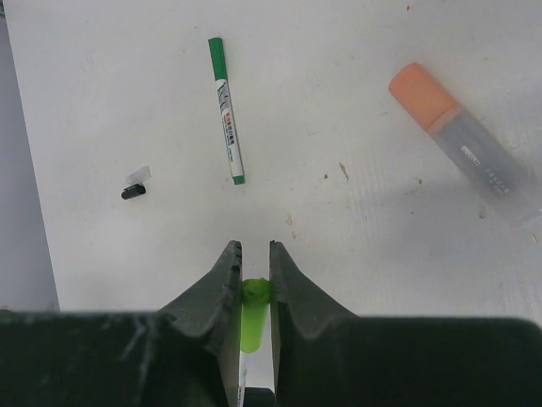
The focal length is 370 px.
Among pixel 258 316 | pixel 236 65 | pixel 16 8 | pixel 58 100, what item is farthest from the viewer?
pixel 16 8

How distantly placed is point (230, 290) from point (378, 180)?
0.200 m

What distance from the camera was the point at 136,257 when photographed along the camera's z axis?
1.565 feet

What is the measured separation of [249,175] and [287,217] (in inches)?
2.19

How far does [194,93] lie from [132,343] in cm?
37.4

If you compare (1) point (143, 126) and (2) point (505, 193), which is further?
(1) point (143, 126)

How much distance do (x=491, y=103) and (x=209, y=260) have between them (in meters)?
0.287

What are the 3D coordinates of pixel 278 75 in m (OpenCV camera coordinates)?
(0.006, -0.109, 0.313)

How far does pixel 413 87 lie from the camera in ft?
0.759

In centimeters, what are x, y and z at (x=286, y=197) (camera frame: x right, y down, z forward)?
(1.3, -0.5, 32.0)

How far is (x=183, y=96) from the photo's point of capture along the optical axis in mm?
388

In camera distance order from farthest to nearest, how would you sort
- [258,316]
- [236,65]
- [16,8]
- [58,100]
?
[16,8] → [58,100] → [236,65] → [258,316]

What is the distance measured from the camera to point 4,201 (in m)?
0.684

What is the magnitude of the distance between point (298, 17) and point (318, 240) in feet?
0.595

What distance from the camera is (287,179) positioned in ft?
1.041

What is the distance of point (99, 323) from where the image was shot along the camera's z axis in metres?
0.034

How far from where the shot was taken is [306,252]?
313 mm

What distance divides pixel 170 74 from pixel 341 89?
0.209 m

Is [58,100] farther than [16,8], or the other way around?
[16,8]

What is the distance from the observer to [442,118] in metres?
0.224

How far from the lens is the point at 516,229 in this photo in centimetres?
22.0

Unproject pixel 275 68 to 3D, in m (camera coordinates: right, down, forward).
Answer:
(0.003, -0.115, 0.314)

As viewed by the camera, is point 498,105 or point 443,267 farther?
point 443,267
